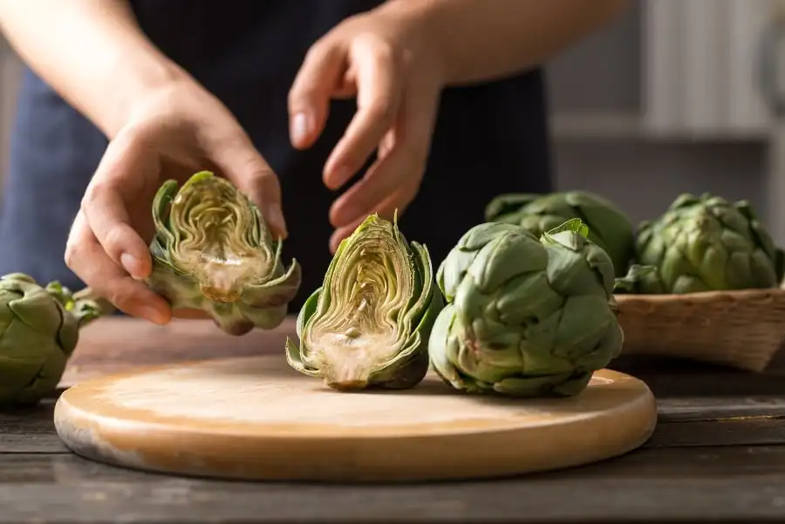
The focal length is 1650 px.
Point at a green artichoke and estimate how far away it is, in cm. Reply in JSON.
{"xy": [524, 311], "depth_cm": 82.5}
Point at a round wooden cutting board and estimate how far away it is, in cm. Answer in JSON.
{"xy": [342, 425], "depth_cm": 78.0}
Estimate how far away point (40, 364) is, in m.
0.93
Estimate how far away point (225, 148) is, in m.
1.05
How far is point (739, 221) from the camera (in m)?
1.06
